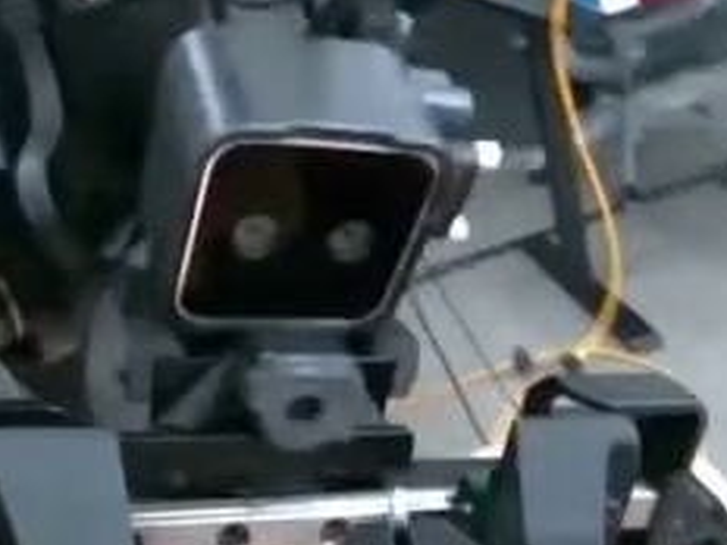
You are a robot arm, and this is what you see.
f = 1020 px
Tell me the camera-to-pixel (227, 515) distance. 0.18 m
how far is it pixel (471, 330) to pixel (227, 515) 2.56 m
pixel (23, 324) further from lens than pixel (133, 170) Yes
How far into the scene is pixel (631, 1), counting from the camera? 2.13 m
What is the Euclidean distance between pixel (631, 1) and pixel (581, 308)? 0.85 m
